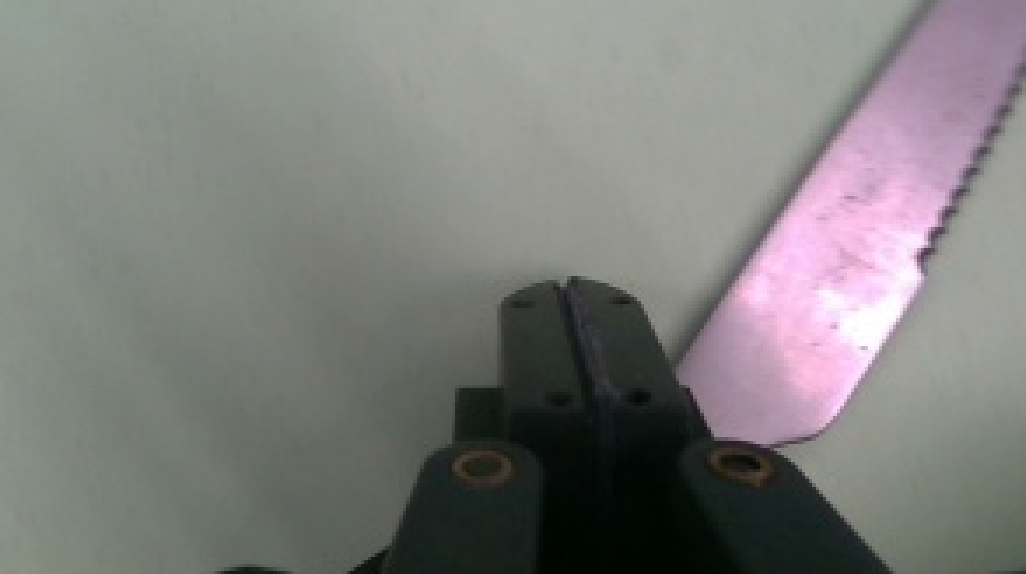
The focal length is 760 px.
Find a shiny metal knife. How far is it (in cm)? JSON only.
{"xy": [800, 327], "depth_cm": 10.6}
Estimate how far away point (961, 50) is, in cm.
10.3
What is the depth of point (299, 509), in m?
0.11
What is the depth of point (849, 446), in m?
0.10
